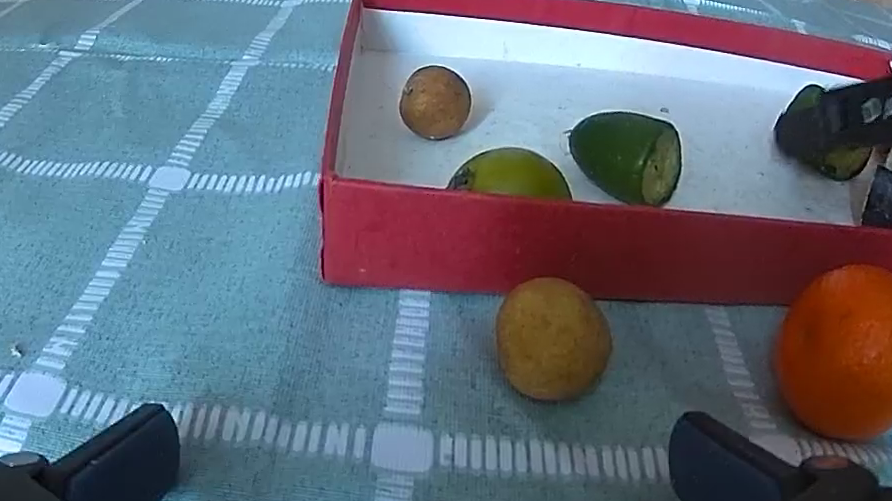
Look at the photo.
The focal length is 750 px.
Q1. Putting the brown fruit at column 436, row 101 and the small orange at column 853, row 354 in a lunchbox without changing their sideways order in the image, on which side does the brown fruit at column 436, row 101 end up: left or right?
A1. left

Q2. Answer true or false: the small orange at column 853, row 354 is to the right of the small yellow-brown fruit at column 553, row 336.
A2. true

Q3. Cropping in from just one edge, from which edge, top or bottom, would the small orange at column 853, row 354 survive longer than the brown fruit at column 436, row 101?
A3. top

